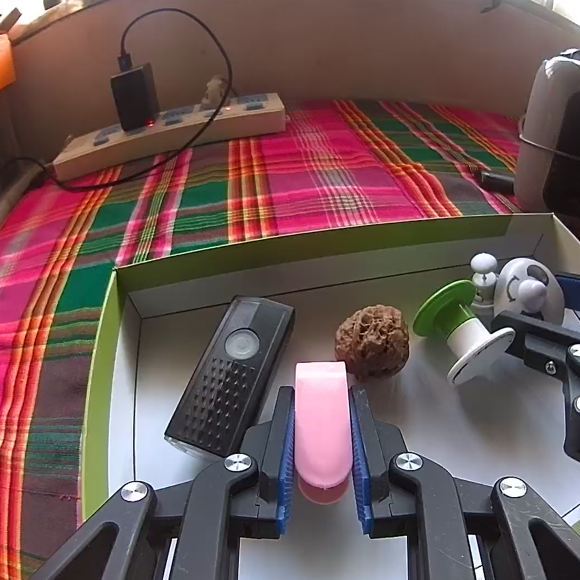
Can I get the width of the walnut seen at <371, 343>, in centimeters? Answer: 2.7 cm
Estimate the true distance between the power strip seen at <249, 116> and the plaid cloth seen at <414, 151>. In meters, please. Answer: 0.159 m
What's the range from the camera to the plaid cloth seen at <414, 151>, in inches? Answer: 11.2 in
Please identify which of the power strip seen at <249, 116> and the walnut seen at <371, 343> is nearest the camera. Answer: The walnut
